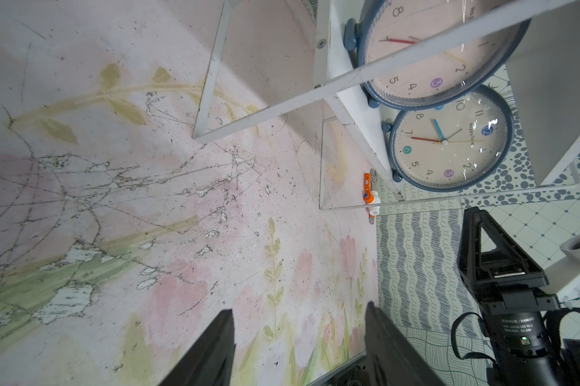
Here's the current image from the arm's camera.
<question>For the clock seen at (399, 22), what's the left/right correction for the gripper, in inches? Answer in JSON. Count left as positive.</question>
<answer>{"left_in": -3}</answer>
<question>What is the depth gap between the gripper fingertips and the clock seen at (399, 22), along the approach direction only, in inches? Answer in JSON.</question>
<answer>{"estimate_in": 6}</answer>
